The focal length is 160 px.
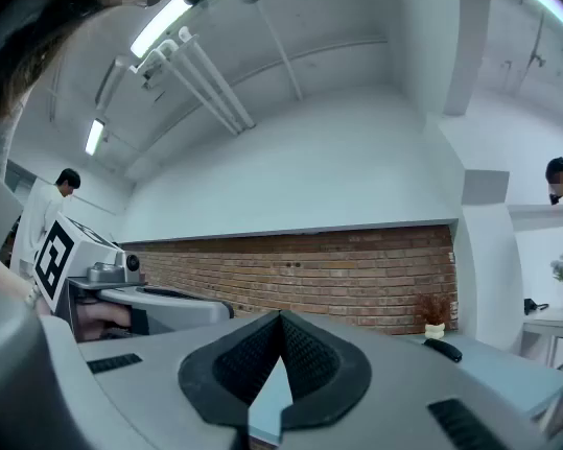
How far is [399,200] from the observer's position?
850 millimetres

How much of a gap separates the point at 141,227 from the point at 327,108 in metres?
3.276

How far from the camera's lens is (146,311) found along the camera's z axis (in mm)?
80

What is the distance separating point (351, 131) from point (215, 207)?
1428 mm

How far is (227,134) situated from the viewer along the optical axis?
6.536 feet

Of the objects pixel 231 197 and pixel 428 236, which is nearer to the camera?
pixel 428 236

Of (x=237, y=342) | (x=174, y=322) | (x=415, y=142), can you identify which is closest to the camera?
(x=237, y=342)

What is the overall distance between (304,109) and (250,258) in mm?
1683

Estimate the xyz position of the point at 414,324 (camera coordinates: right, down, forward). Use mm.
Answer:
(790, 577, 667)

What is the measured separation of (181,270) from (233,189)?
3.627 ft

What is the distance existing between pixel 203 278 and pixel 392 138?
2.073 meters

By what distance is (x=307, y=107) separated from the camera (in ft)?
5.084

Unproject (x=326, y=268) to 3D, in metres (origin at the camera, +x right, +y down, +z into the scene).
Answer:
(0.303, 0.293, 1.014)

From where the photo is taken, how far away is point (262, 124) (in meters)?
1.733

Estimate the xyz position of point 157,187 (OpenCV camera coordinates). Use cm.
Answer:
(-231.1, -73.0, 247.7)

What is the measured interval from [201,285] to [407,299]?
1.693m

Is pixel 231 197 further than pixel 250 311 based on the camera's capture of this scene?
Yes

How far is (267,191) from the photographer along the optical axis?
4.238ft

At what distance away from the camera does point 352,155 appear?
3.606ft

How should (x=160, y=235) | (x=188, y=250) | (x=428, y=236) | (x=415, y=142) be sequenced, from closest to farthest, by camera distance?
1. (x=428, y=236)
2. (x=415, y=142)
3. (x=188, y=250)
4. (x=160, y=235)

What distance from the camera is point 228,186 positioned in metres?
1.531

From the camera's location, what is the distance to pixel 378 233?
0.957 meters

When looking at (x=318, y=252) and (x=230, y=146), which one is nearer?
(x=318, y=252)
